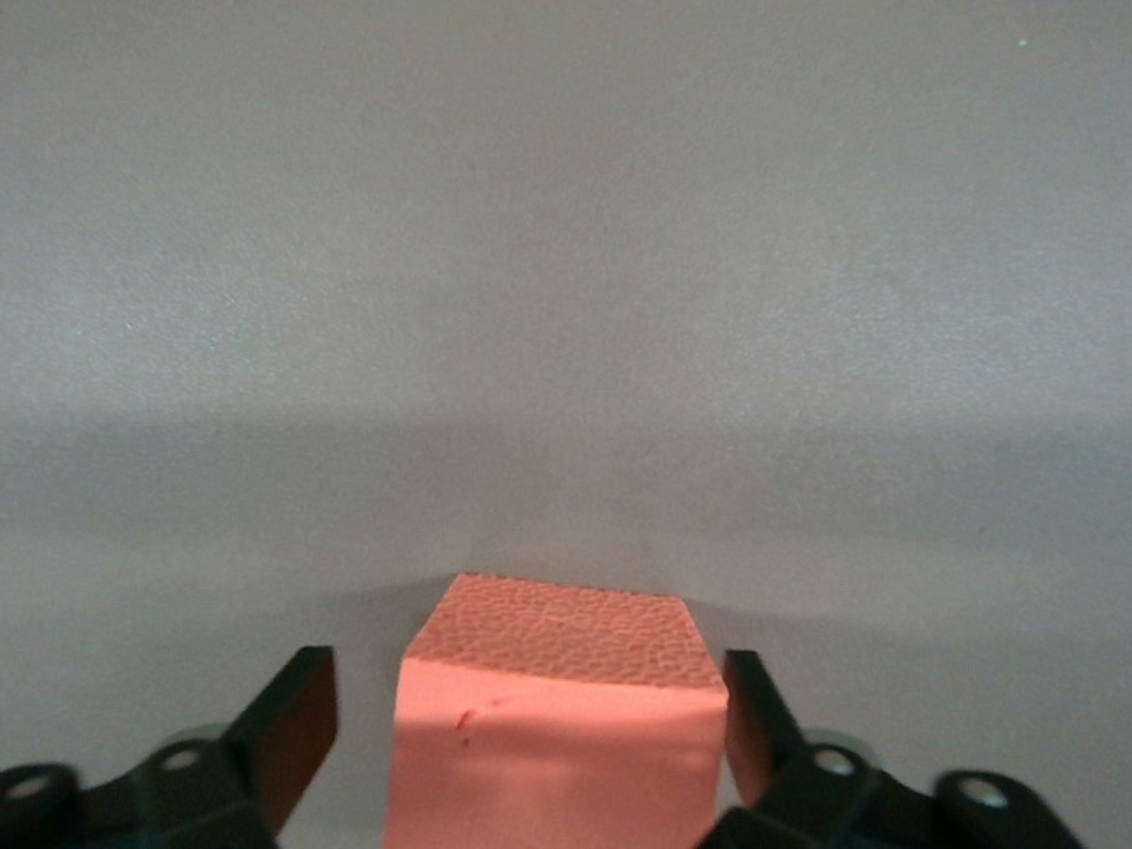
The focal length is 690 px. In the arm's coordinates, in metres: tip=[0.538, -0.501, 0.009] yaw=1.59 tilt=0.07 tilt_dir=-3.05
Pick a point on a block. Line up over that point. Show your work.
Block: pixel (559, 720)
Going straight down, the gripper lands at: (528, 691)
Gap right in the image: about 0.008 m
Gap up in the image: about 0.014 m (measured in the arm's xy plane; from this camera angle, the point appears below the landing spot)
Image right, in the arm's axes = (cos(yaw), sin(yaw)) = (cos(1.59), sin(1.59)) = (-0.019, 1.000)
Image up, in the arm's axes = (-sin(yaw), cos(yaw)) = (-1.000, -0.019)
Move = gap right * image right + gap up * image up = 0.008 * (-0.019, 1.000) + 0.014 * (-1.000, -0.019) = (-0.014, 0.008) m
New position = tip + move = (0.538, -0.501) + (-0.014, 0.008) = (0.524, -0.493) m
Length of the move = sqrt((-0.014)^2 + 0.008^2) = 0.016 m
Already lined up (within 0.02 m)? 0.016 < 0.02, so yes
